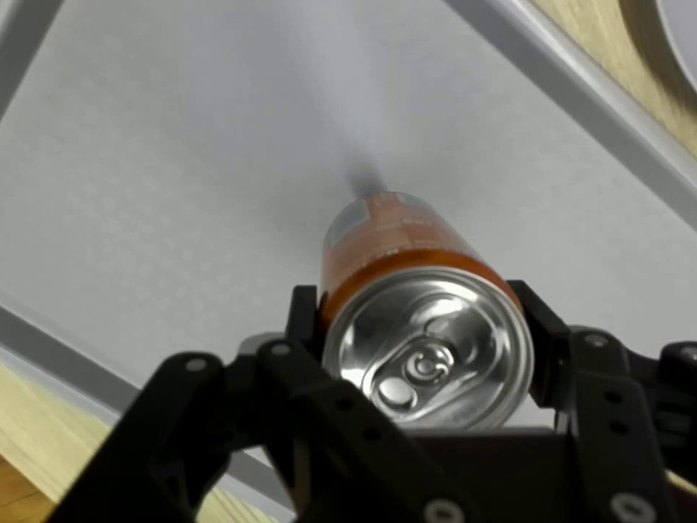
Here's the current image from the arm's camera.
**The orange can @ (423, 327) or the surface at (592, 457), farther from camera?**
the orange can @ (423, 327)

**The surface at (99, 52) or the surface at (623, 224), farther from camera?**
the surface at (623, 224)

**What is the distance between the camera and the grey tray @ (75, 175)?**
approximately 10.1 in

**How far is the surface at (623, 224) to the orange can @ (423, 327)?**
approximately 7.4 in

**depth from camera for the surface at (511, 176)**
approximately 10.5 in

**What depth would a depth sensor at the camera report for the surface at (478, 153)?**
approximately 10.3 in

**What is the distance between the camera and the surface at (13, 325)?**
approximately 11.2 in

